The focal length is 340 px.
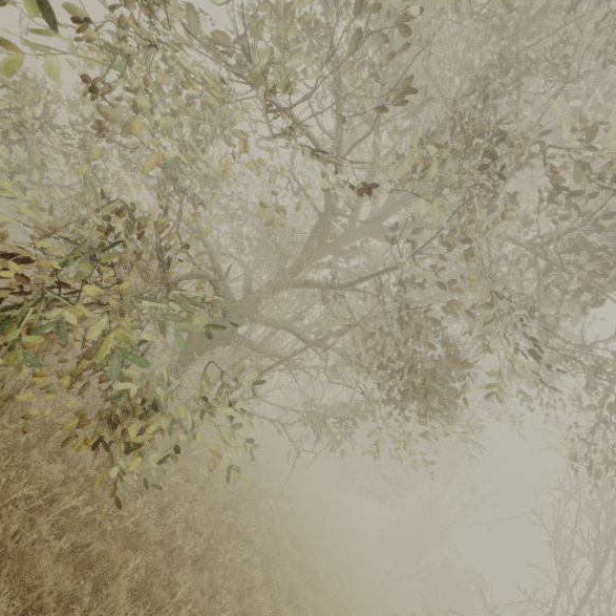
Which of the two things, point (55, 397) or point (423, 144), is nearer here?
point (423, 144)

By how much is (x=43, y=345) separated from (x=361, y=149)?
314 inches

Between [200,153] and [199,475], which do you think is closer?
[200,153]

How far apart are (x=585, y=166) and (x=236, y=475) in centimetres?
489

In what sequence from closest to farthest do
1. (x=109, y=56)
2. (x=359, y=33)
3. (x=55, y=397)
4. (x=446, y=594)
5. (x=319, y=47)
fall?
1. (x=109, y=56)
2. (x=359, y=33)
3. (x=319, y=47)
4. (x=55, y=397)
5. (x=446, y=594)

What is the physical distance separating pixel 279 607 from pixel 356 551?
15.6 m

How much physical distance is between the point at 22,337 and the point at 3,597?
2.80 meters

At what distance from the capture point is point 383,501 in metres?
21.6

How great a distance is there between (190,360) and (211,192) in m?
4.96

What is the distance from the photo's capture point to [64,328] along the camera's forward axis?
2436 millimetres

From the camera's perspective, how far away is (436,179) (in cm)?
505

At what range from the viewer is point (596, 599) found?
335 inches

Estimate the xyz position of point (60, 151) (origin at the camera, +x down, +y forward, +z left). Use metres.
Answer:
(-2.86, 6.19, 4.51)

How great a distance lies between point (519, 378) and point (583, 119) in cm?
313

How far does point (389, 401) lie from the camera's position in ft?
22.5

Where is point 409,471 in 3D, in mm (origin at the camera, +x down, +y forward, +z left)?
(11613, 23831, -7261)

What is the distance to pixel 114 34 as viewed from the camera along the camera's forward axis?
4058mm

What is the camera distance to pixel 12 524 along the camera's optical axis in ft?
13.6

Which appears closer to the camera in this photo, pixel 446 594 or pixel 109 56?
pixel 109 56

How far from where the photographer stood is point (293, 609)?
9.19 meters

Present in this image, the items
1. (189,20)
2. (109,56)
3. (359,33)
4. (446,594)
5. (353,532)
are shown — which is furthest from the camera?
(353,532)

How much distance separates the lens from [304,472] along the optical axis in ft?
78.3

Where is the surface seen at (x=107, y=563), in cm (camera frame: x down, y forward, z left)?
(356, 477, 279)
